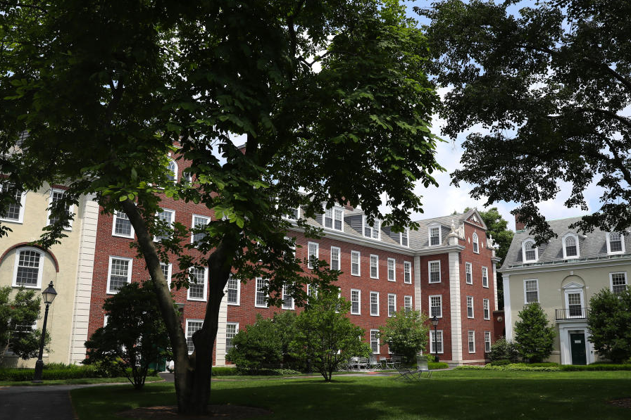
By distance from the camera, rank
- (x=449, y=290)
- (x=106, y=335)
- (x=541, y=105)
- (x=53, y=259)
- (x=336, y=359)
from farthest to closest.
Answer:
(x=449, y=290) → (x=53, y=259) → (x=336, y=359) → (x=106, y=335) → (x=541, y=105)

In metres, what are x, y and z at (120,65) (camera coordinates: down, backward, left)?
(-3.06, -11.16, 4.13)

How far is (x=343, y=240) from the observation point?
4351cm

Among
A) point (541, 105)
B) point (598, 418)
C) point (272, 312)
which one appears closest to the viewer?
point (598, 418)

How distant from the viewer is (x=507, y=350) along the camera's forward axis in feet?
139

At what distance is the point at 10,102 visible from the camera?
11.8 meters

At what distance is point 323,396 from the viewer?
15.6 meters

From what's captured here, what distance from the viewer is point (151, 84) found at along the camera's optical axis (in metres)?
13.2

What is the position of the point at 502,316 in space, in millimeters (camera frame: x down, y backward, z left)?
(10591, -52744, -18619)

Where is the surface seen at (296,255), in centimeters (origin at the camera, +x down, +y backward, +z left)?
(341, -3944, 139)

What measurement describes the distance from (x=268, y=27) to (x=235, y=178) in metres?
3.65

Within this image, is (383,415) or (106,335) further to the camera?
(106,335)

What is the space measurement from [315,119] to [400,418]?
6992mm

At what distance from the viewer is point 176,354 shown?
42.5 ft

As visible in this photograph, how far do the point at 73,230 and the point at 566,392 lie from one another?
2372 cm

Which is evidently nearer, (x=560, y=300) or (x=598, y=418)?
(x=598, y=418)

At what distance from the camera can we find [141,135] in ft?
34.9

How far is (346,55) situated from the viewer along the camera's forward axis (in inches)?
519

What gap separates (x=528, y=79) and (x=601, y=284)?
3182 centimetres

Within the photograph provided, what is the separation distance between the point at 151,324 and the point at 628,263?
35.9 metres

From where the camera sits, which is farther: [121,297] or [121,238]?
[121,238]

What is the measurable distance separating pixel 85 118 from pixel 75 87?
1.26m

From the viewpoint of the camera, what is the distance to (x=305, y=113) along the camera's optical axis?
40.1ft
